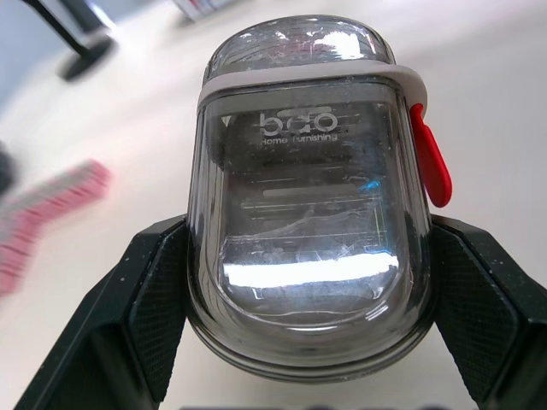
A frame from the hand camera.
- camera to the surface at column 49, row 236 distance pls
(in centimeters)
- about 29 centimeters
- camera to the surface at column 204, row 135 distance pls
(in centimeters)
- about 10 centimeters
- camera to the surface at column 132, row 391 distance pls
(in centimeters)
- about 6 centimeters
